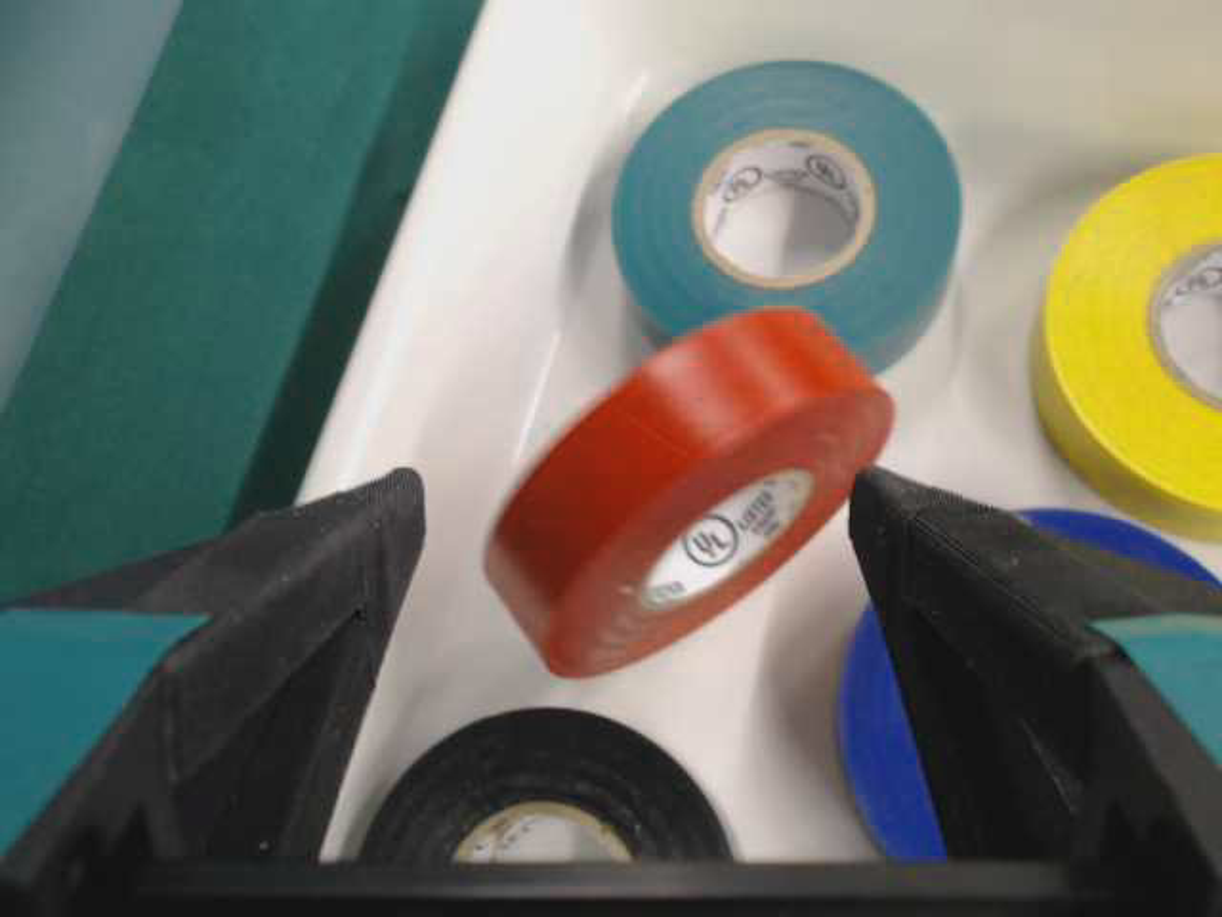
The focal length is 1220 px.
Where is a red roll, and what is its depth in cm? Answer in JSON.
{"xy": [686, 486], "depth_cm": 16.1}
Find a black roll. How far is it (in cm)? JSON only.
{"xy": [543, 812], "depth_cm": 21.4}
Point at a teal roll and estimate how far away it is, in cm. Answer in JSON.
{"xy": [783, 201], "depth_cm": 26.0}
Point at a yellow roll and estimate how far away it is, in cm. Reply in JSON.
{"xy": [1146, 363], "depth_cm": 22.2}
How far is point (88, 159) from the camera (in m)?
0.305
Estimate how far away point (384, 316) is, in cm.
22.9
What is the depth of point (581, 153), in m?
0.269
